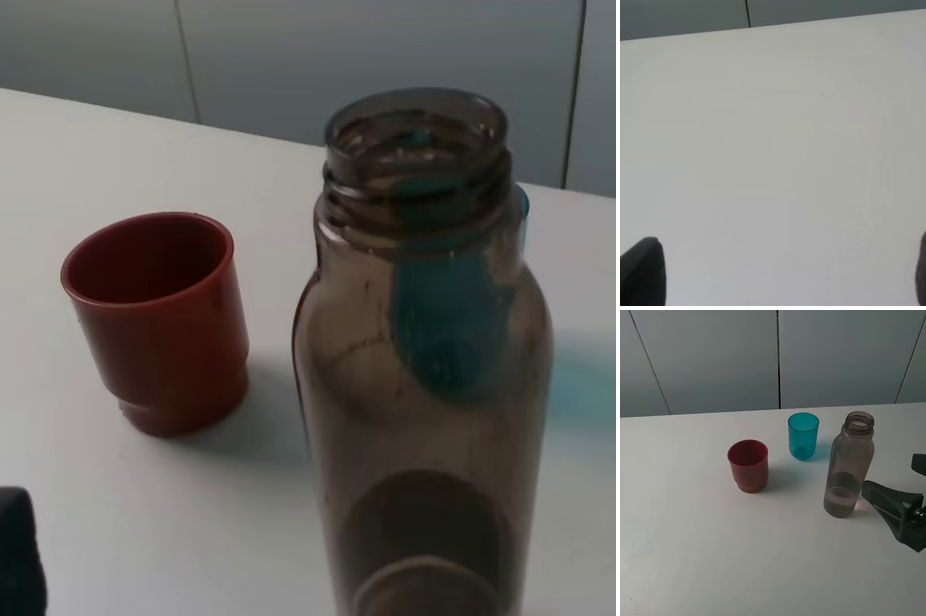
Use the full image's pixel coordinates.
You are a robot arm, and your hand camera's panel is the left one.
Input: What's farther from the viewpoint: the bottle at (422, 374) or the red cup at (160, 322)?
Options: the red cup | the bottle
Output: the red cup
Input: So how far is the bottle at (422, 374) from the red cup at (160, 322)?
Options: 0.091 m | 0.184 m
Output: 0.184 m
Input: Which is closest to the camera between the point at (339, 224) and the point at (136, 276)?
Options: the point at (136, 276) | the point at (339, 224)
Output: the point at (339, 224)
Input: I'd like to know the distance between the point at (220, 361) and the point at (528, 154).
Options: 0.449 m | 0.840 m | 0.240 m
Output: 0.449 m
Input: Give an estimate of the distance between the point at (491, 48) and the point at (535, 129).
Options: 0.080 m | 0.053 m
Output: 0.080 m
